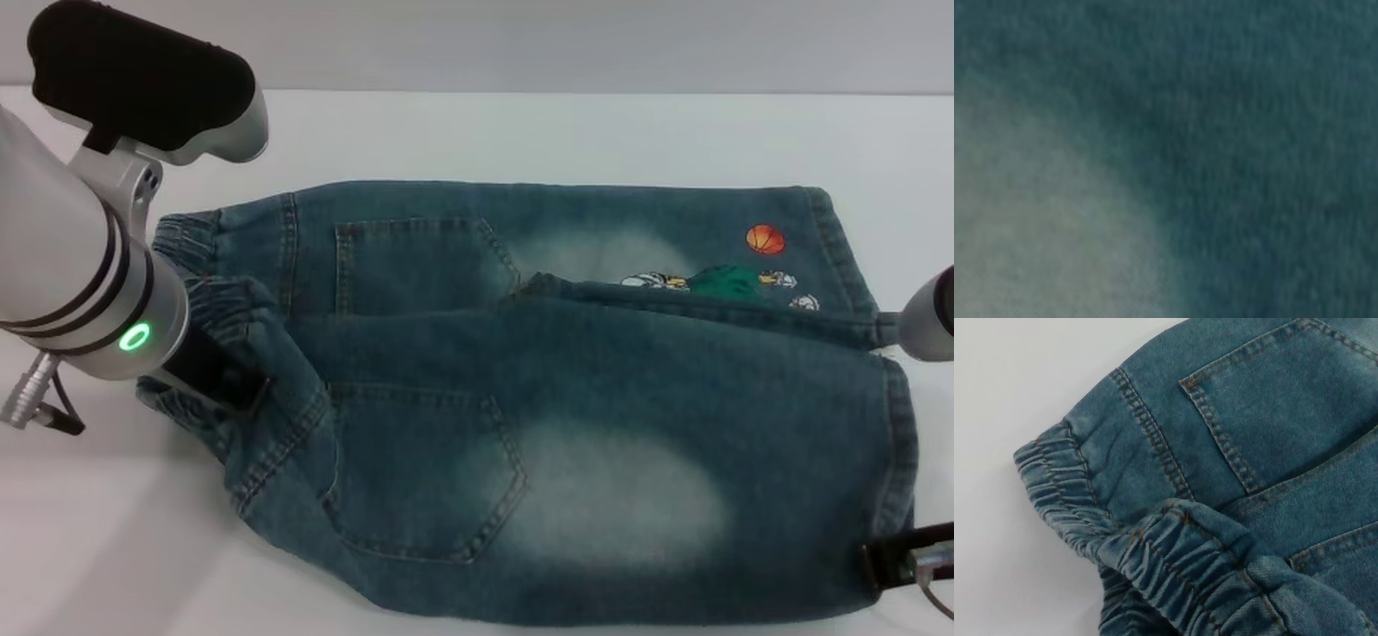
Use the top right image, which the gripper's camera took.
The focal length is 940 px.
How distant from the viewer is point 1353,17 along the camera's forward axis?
0.23m

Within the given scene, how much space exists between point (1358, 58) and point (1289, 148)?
0.03 metres

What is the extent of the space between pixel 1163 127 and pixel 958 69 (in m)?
0.05

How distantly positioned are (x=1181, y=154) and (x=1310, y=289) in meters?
0.04

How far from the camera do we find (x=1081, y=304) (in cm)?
22.0

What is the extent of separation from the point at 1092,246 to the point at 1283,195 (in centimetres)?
4.6

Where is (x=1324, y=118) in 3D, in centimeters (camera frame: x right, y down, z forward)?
(3.8, -1.0, 22.7)

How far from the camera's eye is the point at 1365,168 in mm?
222

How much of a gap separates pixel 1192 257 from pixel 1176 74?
0.05 metres

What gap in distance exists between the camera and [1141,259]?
0.728 ft

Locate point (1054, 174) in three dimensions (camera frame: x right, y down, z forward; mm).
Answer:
(-26, 4, 231)

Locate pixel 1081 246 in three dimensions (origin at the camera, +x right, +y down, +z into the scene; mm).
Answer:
(-19, 20, 224)

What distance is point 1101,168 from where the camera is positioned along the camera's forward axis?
0.754 ft

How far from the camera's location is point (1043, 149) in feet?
0.76

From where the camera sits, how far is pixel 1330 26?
232 millimetres

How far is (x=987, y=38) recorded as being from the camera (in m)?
0.24

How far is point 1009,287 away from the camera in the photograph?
0.22 metres

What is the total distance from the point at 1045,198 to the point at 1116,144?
0.067ft
